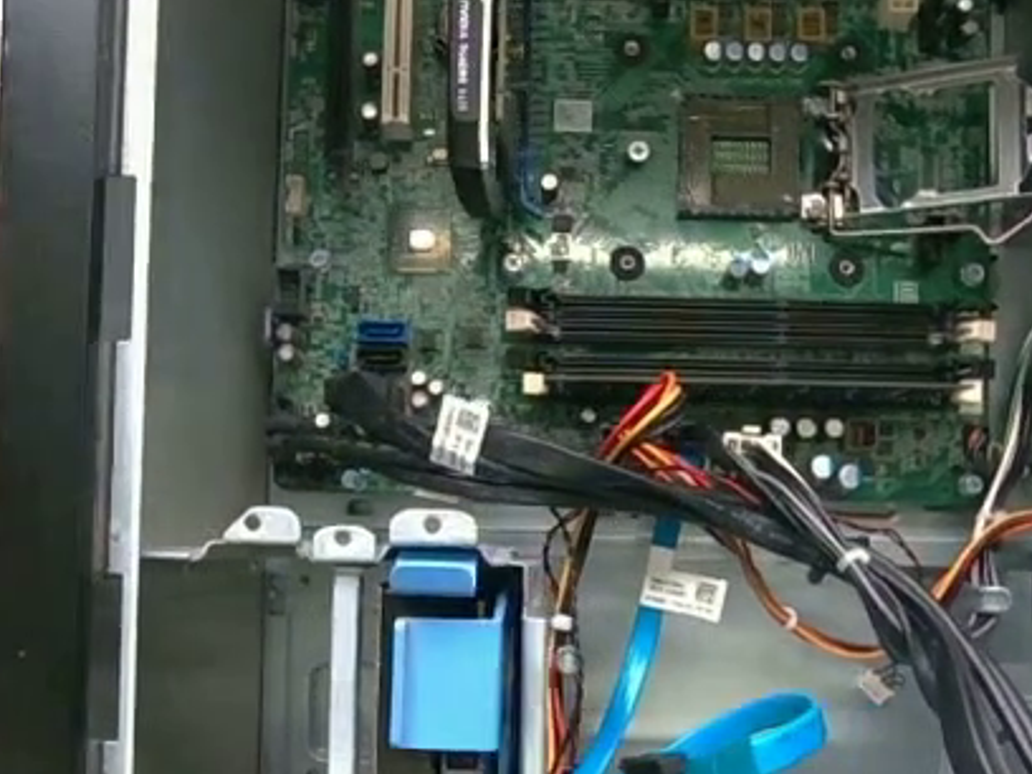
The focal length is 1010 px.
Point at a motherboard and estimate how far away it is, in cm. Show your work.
Pixel: (610, 140)
Opposite edges: (281, 173), (998, 206)
Span in the image = √((998 - 281)² + (206 - 173)²) = 718 px
Physical span ≈ 24.0 cm
Distance from the camera = focal length · physical span / span in the image = 1010 · 24.0 / 718 = 33.8 cm
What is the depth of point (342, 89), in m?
0.340
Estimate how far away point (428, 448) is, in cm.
27.4
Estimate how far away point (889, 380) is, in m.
0.331
